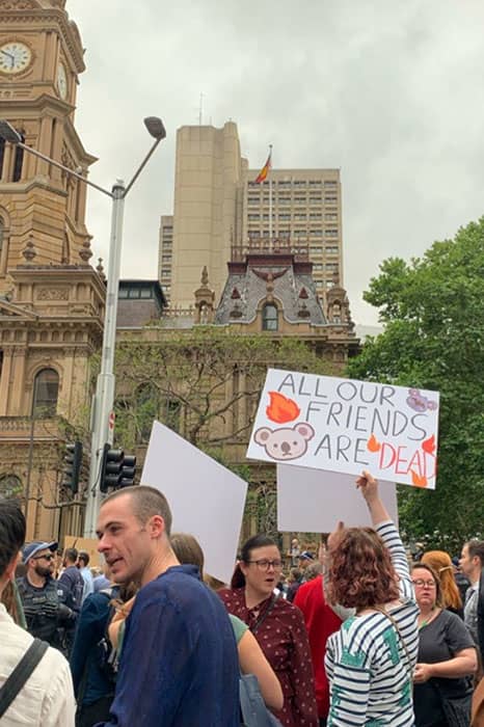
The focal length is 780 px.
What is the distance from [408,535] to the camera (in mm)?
29156

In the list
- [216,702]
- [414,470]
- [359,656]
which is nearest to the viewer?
[216,702]

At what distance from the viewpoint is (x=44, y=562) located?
8312 mm

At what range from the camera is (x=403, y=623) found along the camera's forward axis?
3.63m

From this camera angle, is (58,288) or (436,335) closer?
(436,335)

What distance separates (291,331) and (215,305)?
497 inches

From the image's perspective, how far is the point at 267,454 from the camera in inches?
229

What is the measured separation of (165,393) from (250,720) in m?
29.1

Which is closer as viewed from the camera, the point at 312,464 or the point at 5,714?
the point at 5,714

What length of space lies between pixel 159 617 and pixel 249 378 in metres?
35.8

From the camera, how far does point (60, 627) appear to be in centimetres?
836

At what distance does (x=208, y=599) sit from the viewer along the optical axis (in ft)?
8.45

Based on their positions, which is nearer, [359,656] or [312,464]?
[359,656]

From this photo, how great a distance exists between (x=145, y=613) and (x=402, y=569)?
1921 millimetres

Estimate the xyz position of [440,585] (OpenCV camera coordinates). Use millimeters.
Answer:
(1531, 1707, 5977)

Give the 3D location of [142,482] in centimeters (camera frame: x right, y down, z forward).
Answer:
(-66, 79, 516)

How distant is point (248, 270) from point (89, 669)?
44788 millimetres

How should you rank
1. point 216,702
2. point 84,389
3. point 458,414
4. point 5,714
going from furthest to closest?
point 84,389
point 458,414
point 216,702
point 5,714

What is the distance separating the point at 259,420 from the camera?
5.93 m

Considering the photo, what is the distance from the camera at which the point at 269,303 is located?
150ft

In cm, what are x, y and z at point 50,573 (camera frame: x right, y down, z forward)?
(-207, 227, 838)

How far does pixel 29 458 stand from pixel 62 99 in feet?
84.3

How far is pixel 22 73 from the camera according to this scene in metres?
47.4
